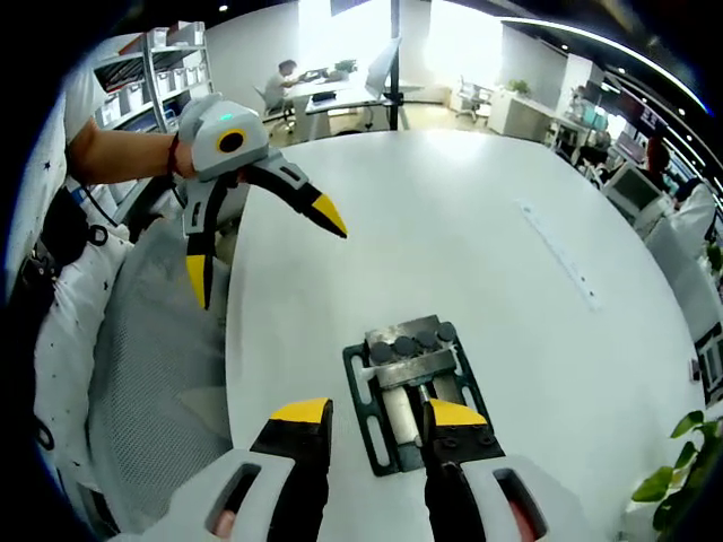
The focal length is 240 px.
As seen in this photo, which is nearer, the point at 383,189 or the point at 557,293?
the point at 557,293

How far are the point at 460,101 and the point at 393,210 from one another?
434.6 centimetres

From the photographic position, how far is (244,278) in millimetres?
338

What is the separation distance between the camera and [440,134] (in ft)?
2.214

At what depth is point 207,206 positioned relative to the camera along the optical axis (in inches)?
7.11

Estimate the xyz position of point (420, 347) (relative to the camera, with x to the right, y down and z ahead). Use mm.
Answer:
(48, 59, 230)

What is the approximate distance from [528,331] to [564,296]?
12.1 cm

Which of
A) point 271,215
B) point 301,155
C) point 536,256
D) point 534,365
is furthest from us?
point 301,155

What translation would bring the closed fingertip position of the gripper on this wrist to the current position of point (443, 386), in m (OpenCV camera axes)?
(0.068, 0.038, 0.096)

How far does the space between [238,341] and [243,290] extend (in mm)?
83

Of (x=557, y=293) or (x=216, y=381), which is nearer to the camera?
(x=216, y=381)

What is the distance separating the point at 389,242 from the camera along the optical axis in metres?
0.374

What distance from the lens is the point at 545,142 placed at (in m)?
2.754

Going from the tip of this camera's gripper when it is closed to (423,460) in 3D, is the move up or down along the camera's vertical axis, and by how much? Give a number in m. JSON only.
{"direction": "down", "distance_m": 0.102}

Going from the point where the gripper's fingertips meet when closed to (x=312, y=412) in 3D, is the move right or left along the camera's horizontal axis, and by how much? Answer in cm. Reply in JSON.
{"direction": "left", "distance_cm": 2.8}

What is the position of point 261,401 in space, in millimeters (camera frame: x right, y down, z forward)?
(-130, 133, 238)

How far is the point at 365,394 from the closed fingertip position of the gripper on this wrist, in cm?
13.2

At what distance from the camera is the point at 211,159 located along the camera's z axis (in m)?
0.157

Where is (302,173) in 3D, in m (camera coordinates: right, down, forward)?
(-0.073, -0.119, 0.220)

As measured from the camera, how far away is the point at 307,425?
0.077 meters

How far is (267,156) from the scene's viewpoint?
0.205 m

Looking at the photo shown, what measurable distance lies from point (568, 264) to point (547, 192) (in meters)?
0.286

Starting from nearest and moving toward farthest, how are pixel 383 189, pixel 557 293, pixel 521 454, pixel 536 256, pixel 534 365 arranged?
pixel 521 454
pixel 534 365
pixel 557 293
pixel 536 256
pixel 383 189

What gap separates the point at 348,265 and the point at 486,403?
0.860ft

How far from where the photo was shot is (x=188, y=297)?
0.276 metres

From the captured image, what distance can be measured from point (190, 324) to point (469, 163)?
711mm

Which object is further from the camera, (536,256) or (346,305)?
(536,256)
